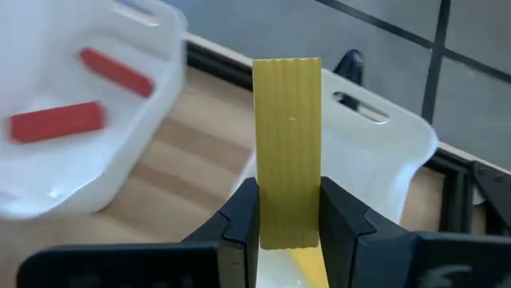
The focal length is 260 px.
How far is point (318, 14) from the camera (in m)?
1.355
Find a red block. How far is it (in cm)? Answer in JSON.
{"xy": [57, 122], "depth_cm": 24.8}
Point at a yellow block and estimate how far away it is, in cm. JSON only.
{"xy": [286, 77], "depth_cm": 9.0}
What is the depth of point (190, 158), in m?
0.271
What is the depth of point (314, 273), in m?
0.234
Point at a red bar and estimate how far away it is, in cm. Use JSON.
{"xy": [100, 63], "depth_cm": 27.3}
